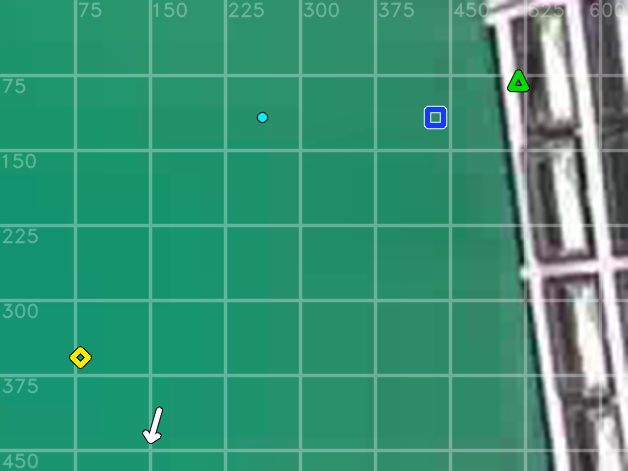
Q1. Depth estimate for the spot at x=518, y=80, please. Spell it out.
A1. fifty-nine centimetres

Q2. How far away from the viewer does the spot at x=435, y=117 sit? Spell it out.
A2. fifty-three centimetres

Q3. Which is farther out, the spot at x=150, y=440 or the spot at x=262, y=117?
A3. the spot at x=262, y=117

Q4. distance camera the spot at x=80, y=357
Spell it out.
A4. thirty centimetres

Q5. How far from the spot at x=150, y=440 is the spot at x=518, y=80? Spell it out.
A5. thirty-seven centimetres

